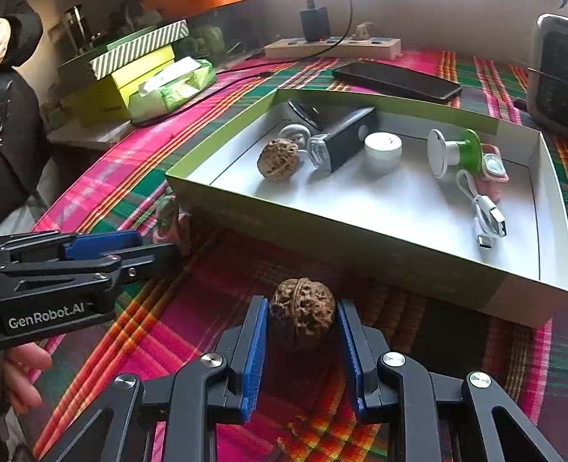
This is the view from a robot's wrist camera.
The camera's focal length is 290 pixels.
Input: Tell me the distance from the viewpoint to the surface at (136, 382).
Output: The depth is 0.065 metres.
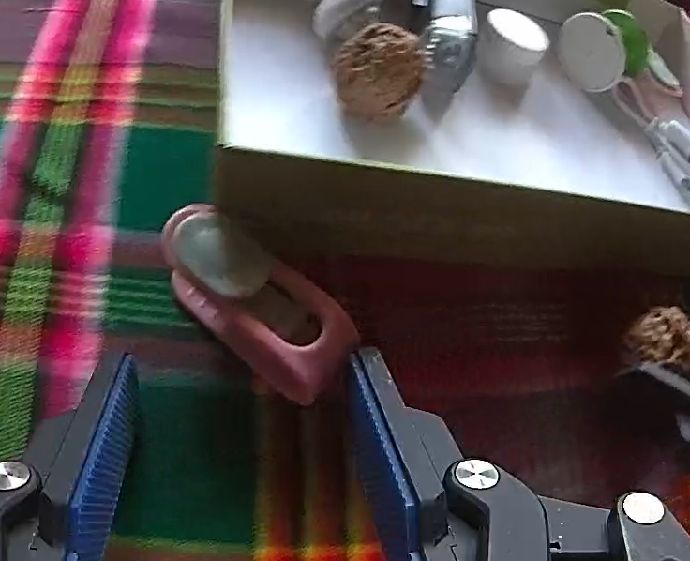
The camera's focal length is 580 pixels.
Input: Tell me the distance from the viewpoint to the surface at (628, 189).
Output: The depth is 0.207 metres.
